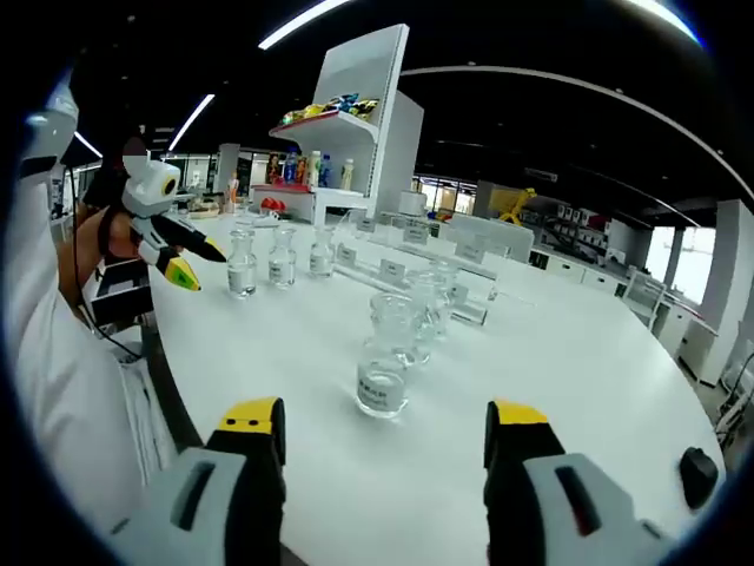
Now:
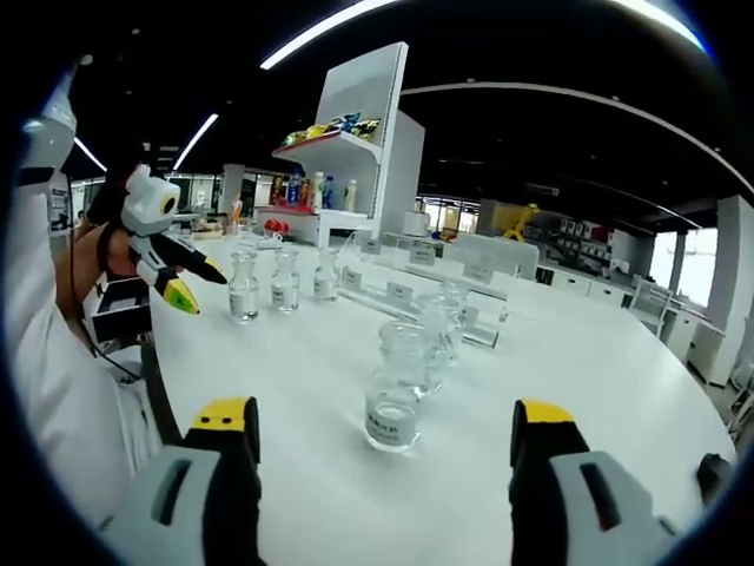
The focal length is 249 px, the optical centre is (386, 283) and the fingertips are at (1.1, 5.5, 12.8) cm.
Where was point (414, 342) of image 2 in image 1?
[402, 311]
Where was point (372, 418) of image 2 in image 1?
[363, 383]
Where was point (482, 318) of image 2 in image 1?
[471, 297]
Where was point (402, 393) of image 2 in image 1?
[391, 362]
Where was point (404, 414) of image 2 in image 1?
[392, 382]
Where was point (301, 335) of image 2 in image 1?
[297, 309]
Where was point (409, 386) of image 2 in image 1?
[397, 353]
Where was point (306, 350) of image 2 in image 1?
[302, 323]
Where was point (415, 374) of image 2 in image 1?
[403, 343]
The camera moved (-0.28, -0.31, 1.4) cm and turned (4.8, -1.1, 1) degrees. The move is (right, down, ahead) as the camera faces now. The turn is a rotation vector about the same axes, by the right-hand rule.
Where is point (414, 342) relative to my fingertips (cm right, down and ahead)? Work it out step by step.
In image 1: (402, 311)
Lens distortion: small
Corrected for the turn = (402, 311) rotated by (-4.8, 1.1, -1) degrees = (408, 332)
Parallax in y = 332 - 342 = -10 px
Pixels from centre = 332 - 283 = 49 px
Depth = (focal length × move down - pixels from centre × move ahead) / parallax = (249 × (-0.31) - 49 × 1.4) / (-10) = (-77.19 - 68.6) / (-10) = -145.79 / (-10) = 14.6 cm
Right of the camera = (x - centre x) × depth / focal length = (414 - 386) × 14.6 / 249 = 1.6 cm
Down from the camera = (y - centre y) × depth / focal length = (342 - 283) × 14.6 / 249 = 3.5 cm
From the fingertips = (right, down, depth) - fingertips = (1.6, 3.5, 14.6) - (1.1, 5.5, 12.8) = (0.5, -2.0, 1.8) cm
Would closing now pinch that exact spot? no
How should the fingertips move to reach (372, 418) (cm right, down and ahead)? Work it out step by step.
In image 1: (363, 383)
Lens distortion: too large to triangulate
Estimated depth ≈ 14.9 cm
Right of the camera ≈ -0.9 cm
Down from the camera ≈ 9.0 cm
From the fingertips = (right, down, depth) - fingertips = (-0.9, 9.0, 14.9) - (1.1, 5.5, 12.8) = (-2.0, 3.5, 2.1) cm
Would closing now pinch that exact spot? no
